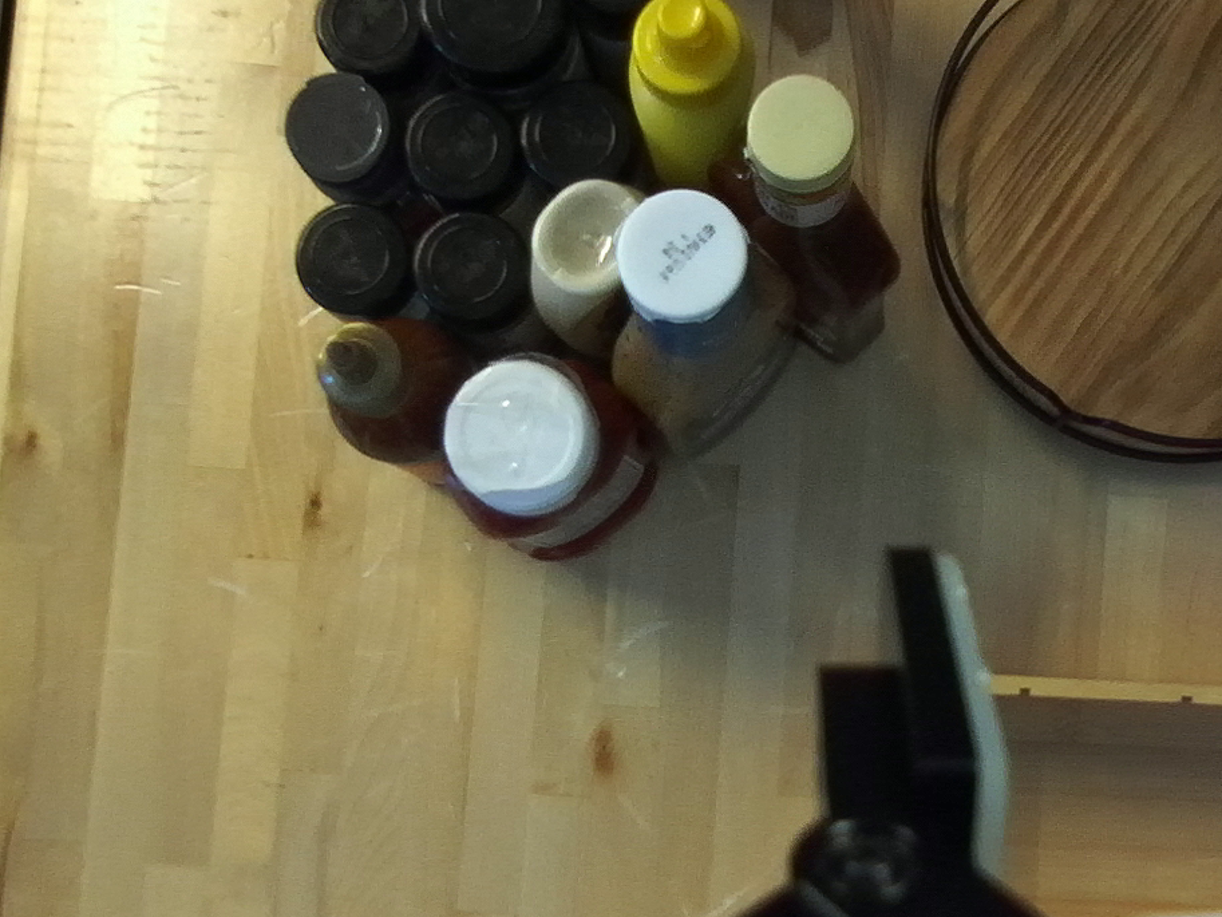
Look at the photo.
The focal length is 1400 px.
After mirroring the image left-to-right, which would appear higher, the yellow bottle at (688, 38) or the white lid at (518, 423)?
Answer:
the yellow bottle
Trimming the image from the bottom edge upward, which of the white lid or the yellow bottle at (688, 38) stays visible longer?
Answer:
the yellow bottle
